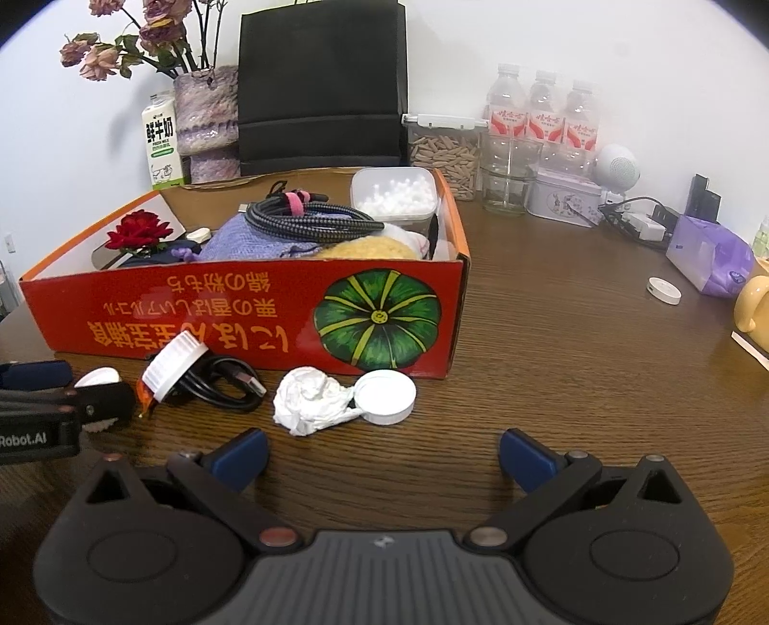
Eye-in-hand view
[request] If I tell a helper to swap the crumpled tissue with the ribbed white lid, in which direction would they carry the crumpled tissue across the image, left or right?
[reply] left
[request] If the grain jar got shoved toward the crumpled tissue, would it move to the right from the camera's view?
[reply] no
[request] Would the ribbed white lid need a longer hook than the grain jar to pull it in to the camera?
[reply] no
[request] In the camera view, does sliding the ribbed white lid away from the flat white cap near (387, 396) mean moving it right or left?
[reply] left
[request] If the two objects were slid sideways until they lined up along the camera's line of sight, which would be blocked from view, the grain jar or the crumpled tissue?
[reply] the grain jar
